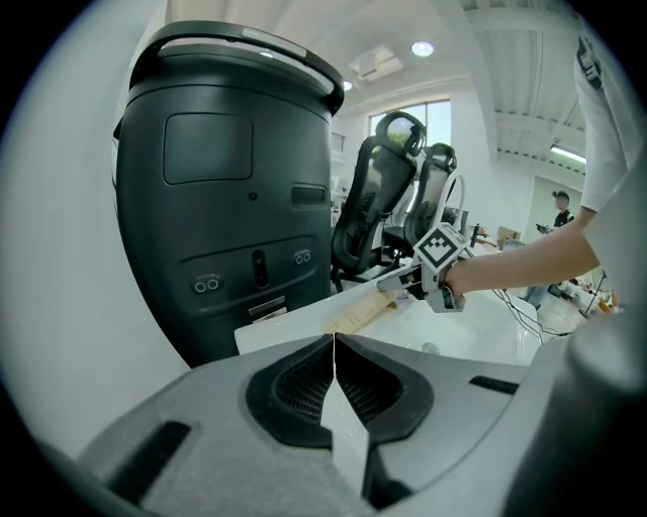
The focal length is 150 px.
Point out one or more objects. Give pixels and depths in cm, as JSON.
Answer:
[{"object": "pack", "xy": [359, 311], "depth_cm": 30.4}]

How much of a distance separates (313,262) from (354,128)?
7046mm

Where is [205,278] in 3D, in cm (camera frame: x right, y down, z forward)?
(-23.4, 3.8, 24.7)

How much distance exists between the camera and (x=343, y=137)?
5247 millimetres

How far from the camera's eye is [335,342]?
0.097 metres

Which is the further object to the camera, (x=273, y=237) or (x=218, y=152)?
(x=273, y=237)

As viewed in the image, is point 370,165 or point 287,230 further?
point 370,165

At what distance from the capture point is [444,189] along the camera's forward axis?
1.007 ft

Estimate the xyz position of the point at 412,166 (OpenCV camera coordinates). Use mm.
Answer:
(436, -474, 652)

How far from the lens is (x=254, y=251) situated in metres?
0.302

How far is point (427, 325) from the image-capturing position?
11.67 inches

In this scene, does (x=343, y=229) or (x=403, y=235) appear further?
(x=403, y=235)

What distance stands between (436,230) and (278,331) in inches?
12.85

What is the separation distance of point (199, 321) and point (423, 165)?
1.215 m

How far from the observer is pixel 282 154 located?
27.4cm

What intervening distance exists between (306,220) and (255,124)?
9.40 inches

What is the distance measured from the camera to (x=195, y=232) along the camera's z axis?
214 mm

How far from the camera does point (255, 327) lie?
0.234 m
